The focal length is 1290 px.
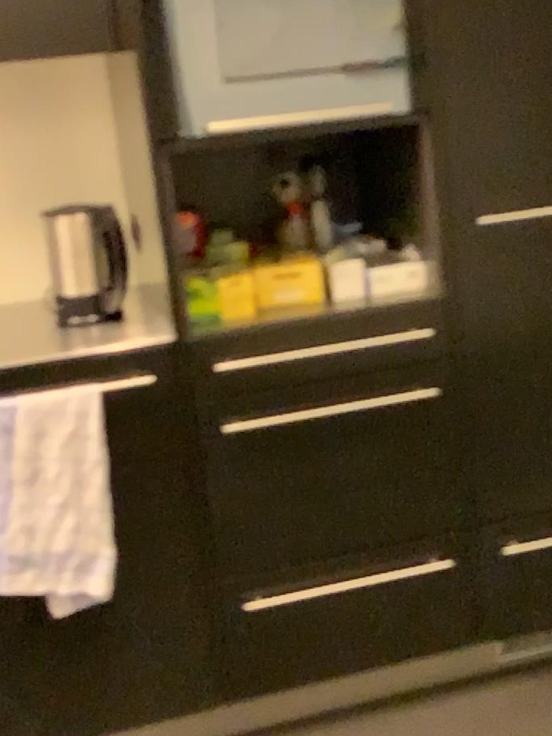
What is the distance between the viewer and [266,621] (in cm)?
266

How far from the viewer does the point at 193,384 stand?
8.19 feet

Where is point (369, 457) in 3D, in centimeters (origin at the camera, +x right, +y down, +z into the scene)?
(19, 18, 262)

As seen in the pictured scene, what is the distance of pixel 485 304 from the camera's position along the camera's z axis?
2.59 meters

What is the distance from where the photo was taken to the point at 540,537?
275cm

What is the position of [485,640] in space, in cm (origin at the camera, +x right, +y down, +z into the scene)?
(46, 59, 280)

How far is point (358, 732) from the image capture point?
8.84 feet

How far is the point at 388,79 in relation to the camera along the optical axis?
2.46 m

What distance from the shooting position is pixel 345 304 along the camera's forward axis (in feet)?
8.41

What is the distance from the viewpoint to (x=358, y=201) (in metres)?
2.84

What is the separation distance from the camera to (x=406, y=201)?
277 cm

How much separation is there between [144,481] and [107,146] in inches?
34.1

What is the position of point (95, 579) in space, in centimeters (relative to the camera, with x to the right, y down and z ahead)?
(-34, 40, 251)
